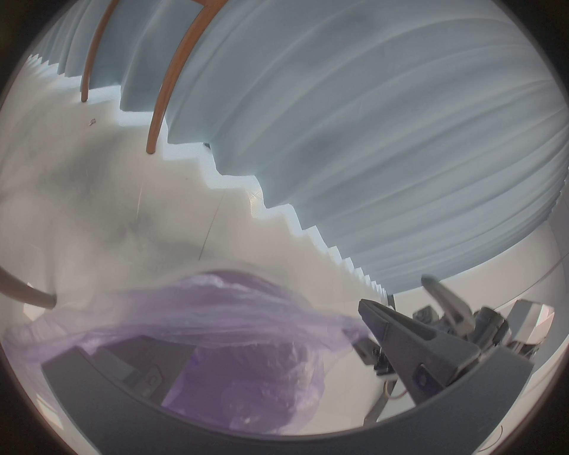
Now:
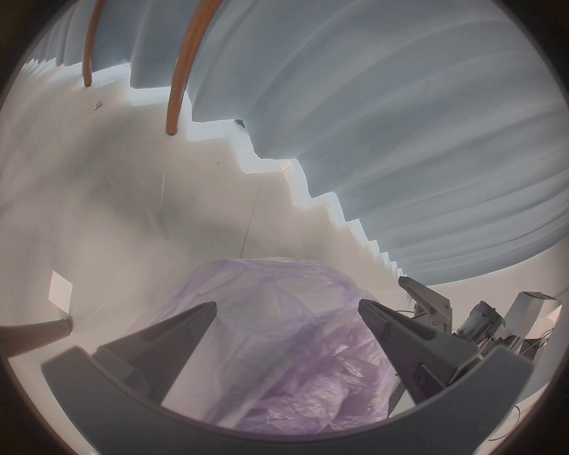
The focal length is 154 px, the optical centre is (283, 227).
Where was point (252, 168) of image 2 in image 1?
[216, 184]
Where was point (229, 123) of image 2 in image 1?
[198, 145]
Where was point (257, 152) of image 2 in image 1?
[219, 170]
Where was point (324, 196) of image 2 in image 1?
[280, 208]
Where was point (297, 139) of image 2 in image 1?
[251, 160]
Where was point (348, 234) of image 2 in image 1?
[308, 242]
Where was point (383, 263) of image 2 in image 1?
[347, 270]
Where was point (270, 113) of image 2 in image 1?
[228, 139]
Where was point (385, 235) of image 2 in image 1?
[344, 241]
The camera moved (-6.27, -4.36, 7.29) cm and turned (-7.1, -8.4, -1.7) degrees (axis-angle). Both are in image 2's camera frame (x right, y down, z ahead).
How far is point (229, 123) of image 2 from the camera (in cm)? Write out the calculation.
Same point in image 1: (198, 145)
Lens distortion: too large to triangulate
Depth ≈ 40.0 cm
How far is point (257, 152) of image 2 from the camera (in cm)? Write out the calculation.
Same point in image 1: (219, 170)
Lens distortion: too large to triangulate
Depth ≈ 37.3 cm
